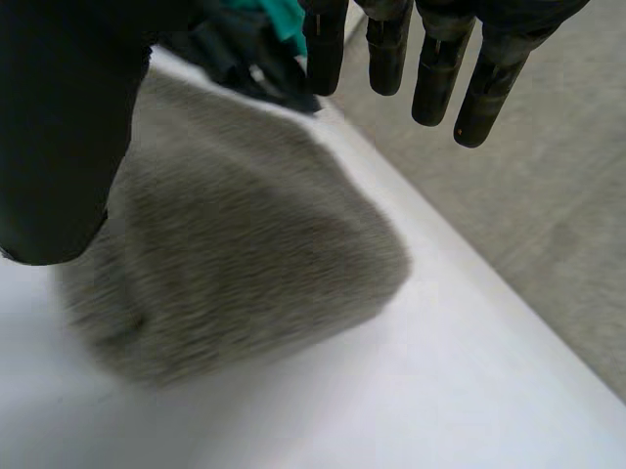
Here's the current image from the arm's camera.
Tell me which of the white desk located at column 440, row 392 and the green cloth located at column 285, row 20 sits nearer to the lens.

I'd say the white desk.

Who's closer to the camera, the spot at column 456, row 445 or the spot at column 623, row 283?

The spot at column 456, row 445 is closer to the camera.

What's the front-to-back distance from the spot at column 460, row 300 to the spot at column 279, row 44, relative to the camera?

About 4.7 inches further away.

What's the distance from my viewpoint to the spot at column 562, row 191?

I'd estimate 22.7 inches.

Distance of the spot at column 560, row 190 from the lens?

It's roughly 22.8 inches from the lens.

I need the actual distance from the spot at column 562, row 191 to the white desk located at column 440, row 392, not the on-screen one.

Around 18.4 inches.

